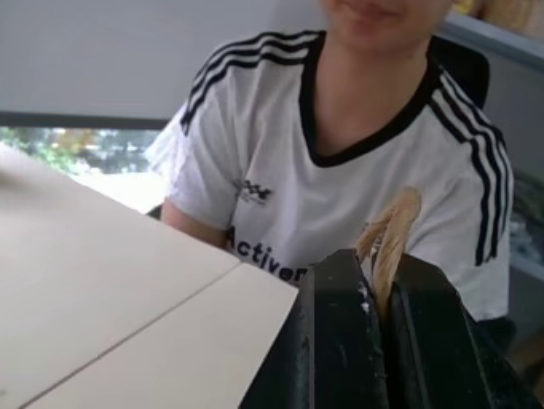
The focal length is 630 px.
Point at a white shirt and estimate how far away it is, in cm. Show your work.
Location: (240, 162)
Edge pixels: (165, 129), (510, 197)
Size in pixels = √((510 − 165)² + (197 − 129)²) = 352 px
Actual size ≈ 45.9 cm
Distance = focal length × actual size / size in pixels = 630 × 45.9 / 352 = 82.2 cm
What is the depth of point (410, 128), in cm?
75.1
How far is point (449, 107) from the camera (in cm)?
74.7
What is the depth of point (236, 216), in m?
0.843
